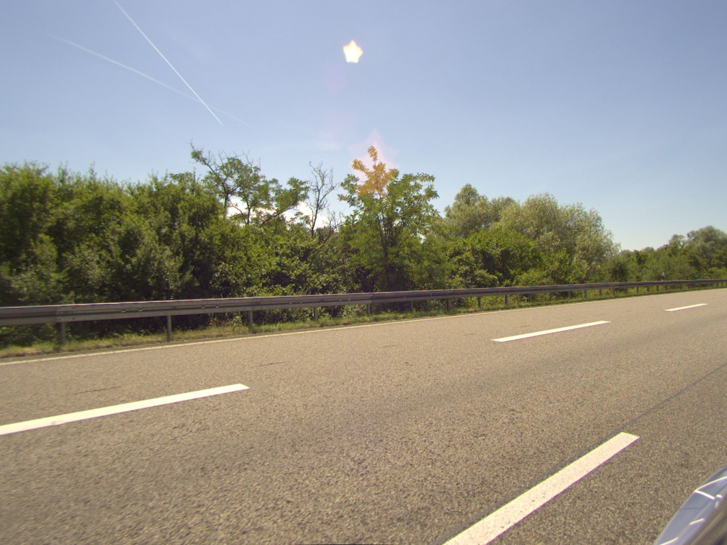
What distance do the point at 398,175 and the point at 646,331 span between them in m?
11.5

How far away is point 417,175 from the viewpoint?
683 inches

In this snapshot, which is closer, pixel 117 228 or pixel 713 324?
pixel 117 228

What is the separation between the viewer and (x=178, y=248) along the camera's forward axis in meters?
12.5

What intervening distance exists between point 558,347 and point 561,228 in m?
36.5

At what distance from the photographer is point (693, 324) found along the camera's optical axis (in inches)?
486

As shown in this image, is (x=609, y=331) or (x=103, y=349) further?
(x=609, y=331)

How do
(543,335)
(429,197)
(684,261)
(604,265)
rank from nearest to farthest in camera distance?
(543,335)
(429,197)
(604,265)
(684,261)

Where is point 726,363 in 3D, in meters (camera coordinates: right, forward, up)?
(5.69, 7.32, -1.37)

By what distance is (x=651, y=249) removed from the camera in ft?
147

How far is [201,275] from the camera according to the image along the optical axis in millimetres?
13377

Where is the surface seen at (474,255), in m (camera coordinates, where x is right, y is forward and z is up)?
(5.99, 24.64, 0.92)

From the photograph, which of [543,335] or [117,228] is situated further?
[117,228]

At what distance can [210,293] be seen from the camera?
12.2m

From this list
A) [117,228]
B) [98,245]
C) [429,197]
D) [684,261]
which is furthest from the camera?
[684,261]

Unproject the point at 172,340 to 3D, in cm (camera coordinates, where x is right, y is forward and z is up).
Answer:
(-395, 921, -135)

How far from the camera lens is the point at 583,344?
29.5 ft

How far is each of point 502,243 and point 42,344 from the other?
73.6 feet

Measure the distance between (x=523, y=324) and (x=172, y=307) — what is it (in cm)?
881

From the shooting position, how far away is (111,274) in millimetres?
10769

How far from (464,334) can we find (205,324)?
6665 millimetres

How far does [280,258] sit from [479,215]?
3394 centimetres

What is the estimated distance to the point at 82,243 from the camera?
1231 cm
